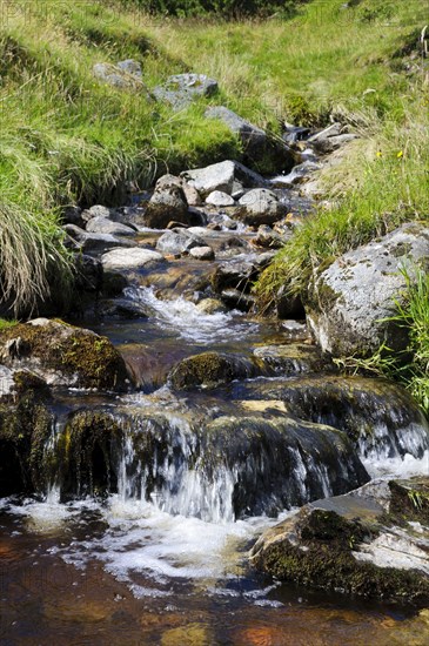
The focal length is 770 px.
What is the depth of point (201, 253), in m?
8.320
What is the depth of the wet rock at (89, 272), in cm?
700.4
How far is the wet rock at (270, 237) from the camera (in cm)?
873.4
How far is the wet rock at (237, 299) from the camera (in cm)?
713.7
